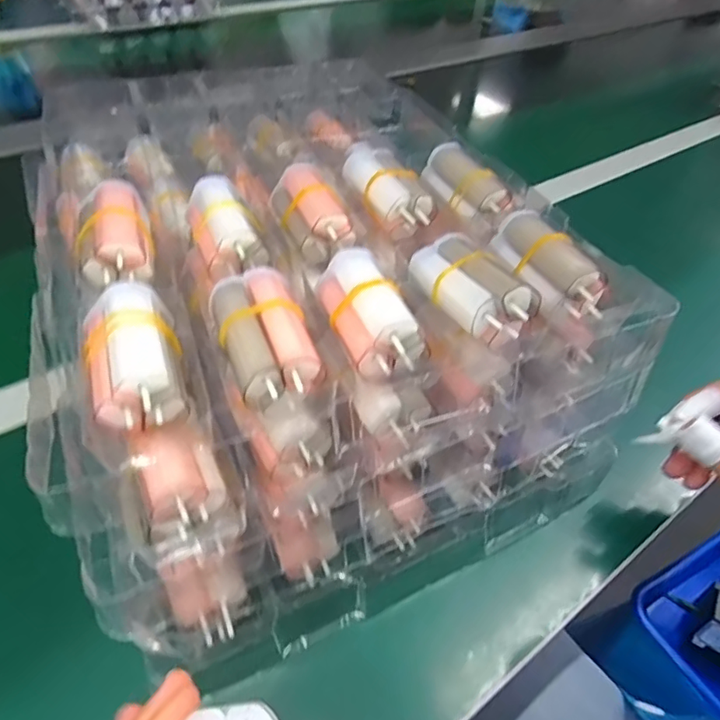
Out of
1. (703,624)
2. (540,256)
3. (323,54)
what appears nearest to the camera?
(540,256)

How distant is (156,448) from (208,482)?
0.03 meters

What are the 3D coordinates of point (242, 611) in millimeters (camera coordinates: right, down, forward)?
(-55, 118, 252)

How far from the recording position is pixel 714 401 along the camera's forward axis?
284 millimetres

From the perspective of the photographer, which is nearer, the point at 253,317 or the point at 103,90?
the point at 253,317

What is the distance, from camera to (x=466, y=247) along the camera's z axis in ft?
0.88

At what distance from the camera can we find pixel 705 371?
1.04 metres

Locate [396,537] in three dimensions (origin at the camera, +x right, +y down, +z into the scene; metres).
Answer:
(0.019, 0.095, 0.287)

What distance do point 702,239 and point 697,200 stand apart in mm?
90

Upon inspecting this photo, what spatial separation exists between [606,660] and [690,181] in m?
0.66

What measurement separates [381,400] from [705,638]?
487 mm

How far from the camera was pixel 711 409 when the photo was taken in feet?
0.94

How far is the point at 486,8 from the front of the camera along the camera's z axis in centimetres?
131.6

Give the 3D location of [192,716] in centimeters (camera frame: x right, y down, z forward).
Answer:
(-5.5, 11.7, 17.6)

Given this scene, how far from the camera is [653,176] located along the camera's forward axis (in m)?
0.79

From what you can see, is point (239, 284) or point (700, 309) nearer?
point (239, 284)

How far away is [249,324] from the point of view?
0.23 meters

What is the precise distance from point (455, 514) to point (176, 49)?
1080mm

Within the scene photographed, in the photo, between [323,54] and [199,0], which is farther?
[323,54]

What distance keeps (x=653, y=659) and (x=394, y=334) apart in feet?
1.83

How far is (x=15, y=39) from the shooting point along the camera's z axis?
99.1cm

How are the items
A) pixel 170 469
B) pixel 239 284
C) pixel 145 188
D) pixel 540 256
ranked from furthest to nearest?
pixel 145 188 > pixel 540 256 > pixel 239 284 > pixel 170 469

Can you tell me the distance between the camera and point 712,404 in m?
0.28
